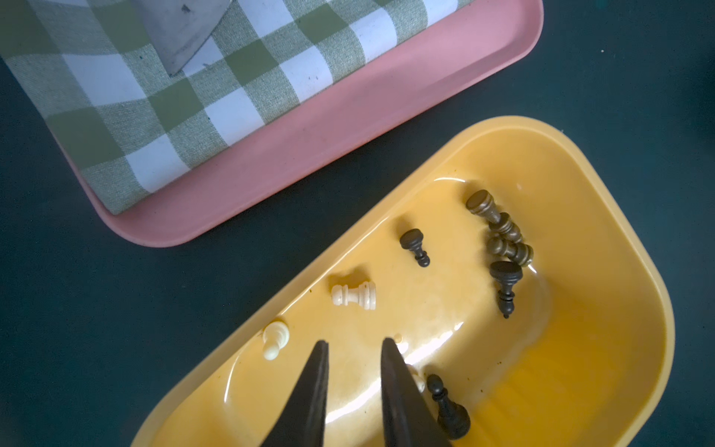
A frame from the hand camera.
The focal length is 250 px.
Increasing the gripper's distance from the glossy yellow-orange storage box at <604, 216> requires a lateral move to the left.
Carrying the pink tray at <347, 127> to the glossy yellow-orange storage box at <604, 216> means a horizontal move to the right in the frame.
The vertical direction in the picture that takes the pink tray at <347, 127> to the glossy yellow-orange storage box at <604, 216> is down.
